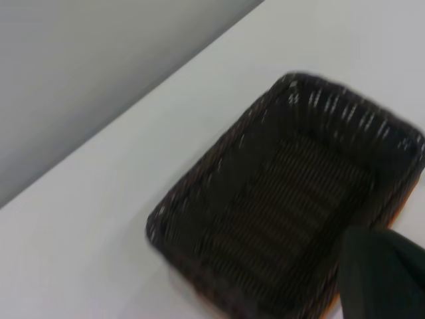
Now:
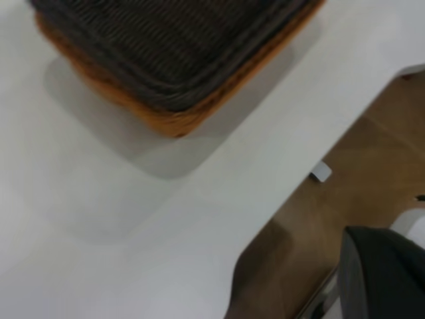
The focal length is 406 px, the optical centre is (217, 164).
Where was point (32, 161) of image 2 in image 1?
out of view
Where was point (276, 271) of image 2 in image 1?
out of view
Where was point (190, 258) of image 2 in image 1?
out of view
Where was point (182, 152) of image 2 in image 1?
out of view
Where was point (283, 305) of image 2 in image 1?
out of view
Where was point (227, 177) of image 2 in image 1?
out of view
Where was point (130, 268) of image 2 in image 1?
out of view
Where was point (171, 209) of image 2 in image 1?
out of view
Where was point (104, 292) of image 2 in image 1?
out of view
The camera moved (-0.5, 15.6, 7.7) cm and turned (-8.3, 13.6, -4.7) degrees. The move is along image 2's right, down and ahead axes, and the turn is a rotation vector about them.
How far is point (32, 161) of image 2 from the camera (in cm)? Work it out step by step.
Same point in image 1: out of view, so can't triangulate
Depth by eye ≈ 38.7 cm
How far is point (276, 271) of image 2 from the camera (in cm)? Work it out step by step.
Same point in image 1: out of view, so can't triangulate
Depth by eye ≈ 122.2 cm
